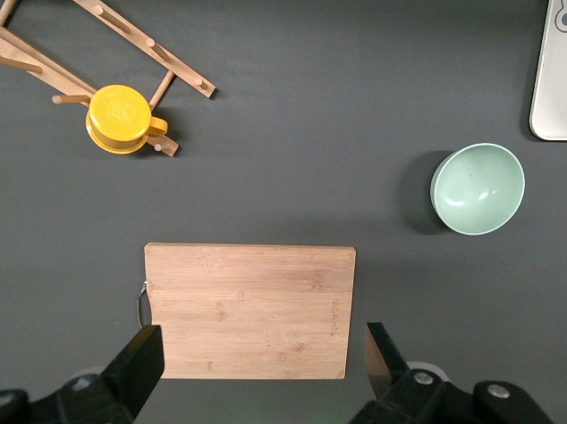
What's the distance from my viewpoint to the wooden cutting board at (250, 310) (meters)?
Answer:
Close to 0.567m.
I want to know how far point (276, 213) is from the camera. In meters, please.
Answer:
Its depth is about 0.547m.
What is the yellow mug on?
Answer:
A wooden rack with pegs
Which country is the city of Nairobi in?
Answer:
Kenya
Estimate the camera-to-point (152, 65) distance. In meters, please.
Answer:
0.493m from the camera.
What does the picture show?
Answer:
A robot gripper is over a grey surface with a wooden board, a pale green bowl, a wooden rack with a yellow mug, and part of a white object at the edge.
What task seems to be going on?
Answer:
Possibly handling or arranging kitchen items
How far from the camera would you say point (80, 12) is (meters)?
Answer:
Maybe 0.476m.
